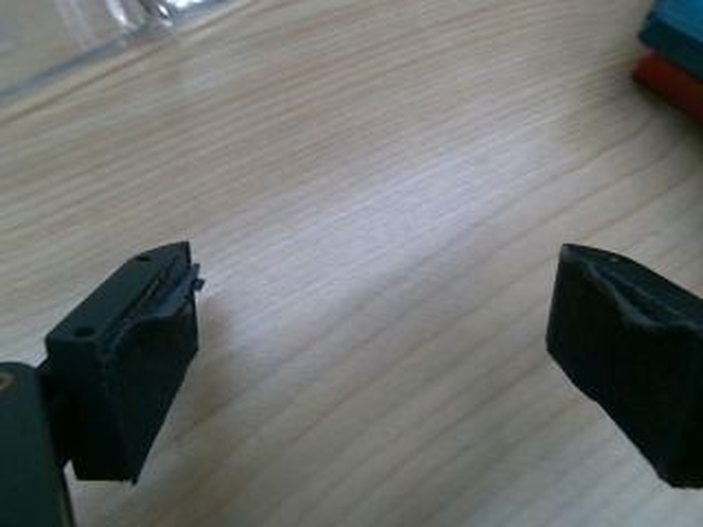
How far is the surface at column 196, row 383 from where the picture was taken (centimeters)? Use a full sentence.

The surface at column 196, row 383 sits 10.6cm from the camera.

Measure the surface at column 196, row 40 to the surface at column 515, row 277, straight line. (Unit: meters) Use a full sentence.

The distance of the surface at column 196, row 40 from the surface at column 515, row 277 is about 0.112m.

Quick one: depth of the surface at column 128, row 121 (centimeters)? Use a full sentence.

The range from the camera to the surface at column 128, row 121 is 12.5cm.

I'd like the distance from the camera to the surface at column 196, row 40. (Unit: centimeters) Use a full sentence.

Looking through the camera, the surface at column 196, row 40 is about 13.7cm away.

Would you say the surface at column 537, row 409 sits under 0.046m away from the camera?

no

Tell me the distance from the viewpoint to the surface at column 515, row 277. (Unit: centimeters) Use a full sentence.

Measured from the camera, the surface at column 515, row 277 is 12.5cm away.

